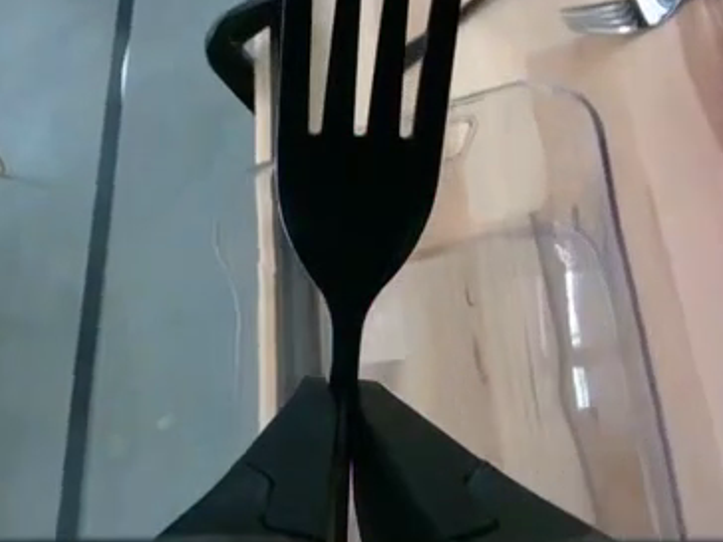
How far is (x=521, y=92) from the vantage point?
37.9 cm

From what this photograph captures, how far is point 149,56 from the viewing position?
1.96m

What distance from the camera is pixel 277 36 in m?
0.45

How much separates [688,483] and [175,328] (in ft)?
4.55

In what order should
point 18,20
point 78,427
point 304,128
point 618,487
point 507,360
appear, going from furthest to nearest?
point 18,20
point 78,427
point 507,360
point 618,487
point 304,128

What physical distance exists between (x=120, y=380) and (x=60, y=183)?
2.429 ft

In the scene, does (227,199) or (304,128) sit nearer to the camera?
(304,128)

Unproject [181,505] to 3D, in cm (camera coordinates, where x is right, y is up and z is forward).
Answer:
(-39.6, -51.6, 136.1)

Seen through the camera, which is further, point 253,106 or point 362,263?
point 253,106

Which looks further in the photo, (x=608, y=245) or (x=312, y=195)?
(x=608, y=245)

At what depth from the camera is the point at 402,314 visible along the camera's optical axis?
360mm

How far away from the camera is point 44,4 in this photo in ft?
7.63

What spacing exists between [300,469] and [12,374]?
1.94 m

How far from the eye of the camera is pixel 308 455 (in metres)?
0.07

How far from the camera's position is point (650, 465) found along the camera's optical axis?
290 millimetres

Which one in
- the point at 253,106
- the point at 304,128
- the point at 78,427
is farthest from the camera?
the point at 78,427

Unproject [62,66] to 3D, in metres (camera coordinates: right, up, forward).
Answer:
(-1.035, 0.711, 2.138)

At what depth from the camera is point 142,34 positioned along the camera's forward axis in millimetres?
2006

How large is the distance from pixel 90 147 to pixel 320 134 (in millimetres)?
2040

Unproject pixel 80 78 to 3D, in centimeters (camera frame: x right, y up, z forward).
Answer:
(-94.0, 64.6, 207.0)

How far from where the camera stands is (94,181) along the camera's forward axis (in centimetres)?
186.0

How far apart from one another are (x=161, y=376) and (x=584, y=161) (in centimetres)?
133.6

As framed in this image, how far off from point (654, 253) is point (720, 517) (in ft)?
0.39
